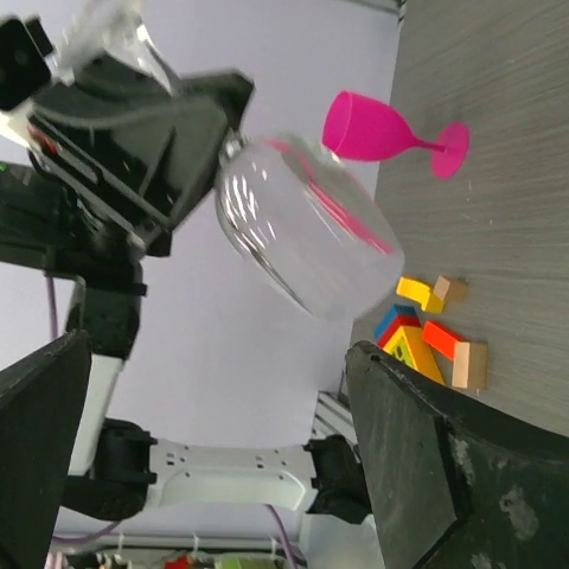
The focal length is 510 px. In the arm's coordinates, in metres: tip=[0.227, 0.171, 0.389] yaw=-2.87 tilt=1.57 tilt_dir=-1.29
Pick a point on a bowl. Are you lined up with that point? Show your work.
Bowl: pixel (307, 225)
Where the gripper would land if it went straight down: right of the picture
Error right in the picture ≈ -0.023 m
Error up in the picture ≈ 0.084 m
Picture right, in the arm's axes = (cos(yaw), sin(yaw)) = (cos(-2.87), sin(-2.87)) = (-0.963, -0.268)
Picture up, in the arm's axes = (-sin(yaw), cos(yaw)) = (0.268, -0.963)
Move = error right × picture right + error up × picture up = -0.023 × (-0.963, -0.268) + 0.084 × (0.268, -0.963) = (0.045, -0.075) m
Goal = tip + move = (0.227, 0.171) + (0.045, -0.075) = (0.272, 0.096) m
Distance to move = √(0.045² + (-0.075)²) = 0.087 m
Lined up (within 0.02 m)? 0.087 ≥ 0.02, so no
